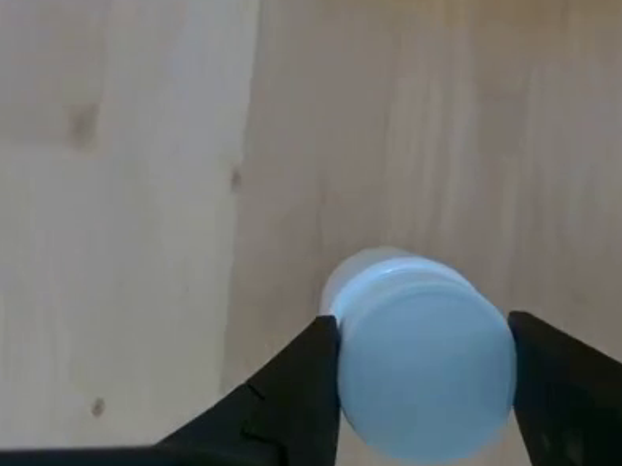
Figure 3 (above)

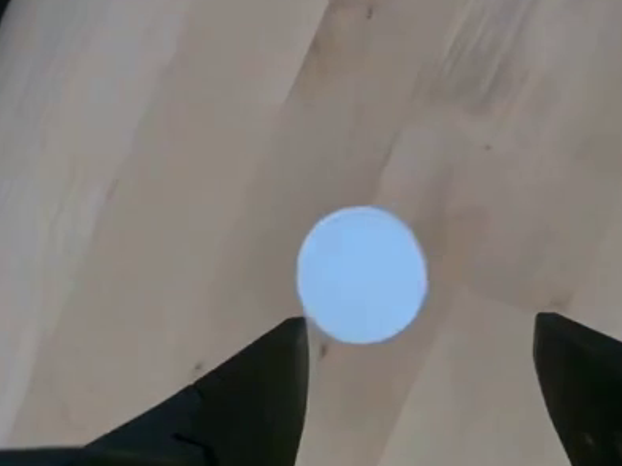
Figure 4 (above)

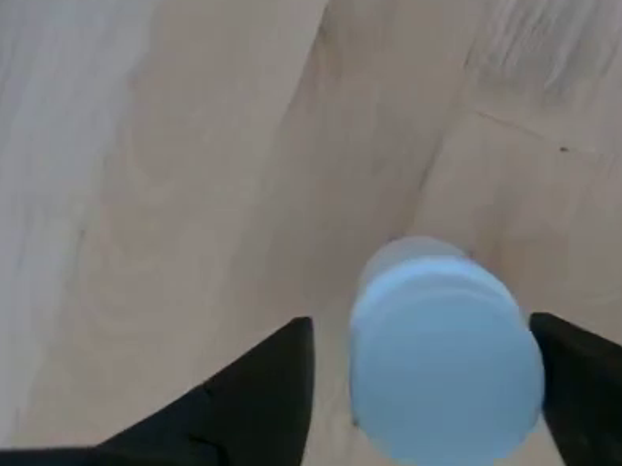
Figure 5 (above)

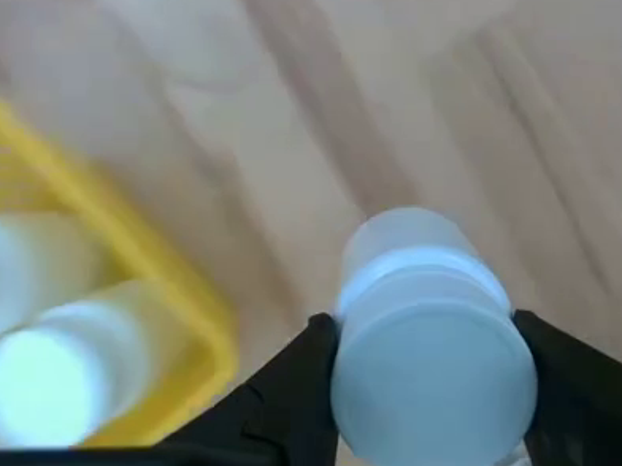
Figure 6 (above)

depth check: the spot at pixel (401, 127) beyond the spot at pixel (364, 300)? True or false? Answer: True.
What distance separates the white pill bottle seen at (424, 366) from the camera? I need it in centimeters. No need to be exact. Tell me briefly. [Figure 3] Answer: Approximately 10 cm.
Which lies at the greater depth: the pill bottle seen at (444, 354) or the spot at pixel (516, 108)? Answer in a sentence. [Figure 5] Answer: The spot at pixel (516, 108) lies farther out.
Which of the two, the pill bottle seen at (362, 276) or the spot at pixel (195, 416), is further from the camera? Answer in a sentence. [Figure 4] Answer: The pill bottle seen at (362, 276) is more distant.
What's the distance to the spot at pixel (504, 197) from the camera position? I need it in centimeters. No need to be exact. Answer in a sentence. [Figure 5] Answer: It's roughly 15 cm from the lens.
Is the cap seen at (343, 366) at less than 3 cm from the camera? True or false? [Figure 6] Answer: False.
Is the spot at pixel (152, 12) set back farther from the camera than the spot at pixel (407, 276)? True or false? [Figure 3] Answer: True.
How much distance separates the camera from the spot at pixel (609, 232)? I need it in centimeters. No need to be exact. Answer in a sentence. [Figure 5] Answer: It's roughly 15 cm from the lens.
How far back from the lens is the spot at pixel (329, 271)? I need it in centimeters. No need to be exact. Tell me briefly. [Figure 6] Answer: Estimated at 21 cm.
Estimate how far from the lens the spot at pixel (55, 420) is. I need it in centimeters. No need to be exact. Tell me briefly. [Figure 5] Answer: Roughly 18 cm from the viewpoint.
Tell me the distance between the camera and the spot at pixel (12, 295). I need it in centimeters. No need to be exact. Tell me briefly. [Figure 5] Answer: About 17 cm from the camera.
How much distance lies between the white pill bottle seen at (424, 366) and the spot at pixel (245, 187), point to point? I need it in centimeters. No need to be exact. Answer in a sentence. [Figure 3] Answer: They're about 10 cm apart.
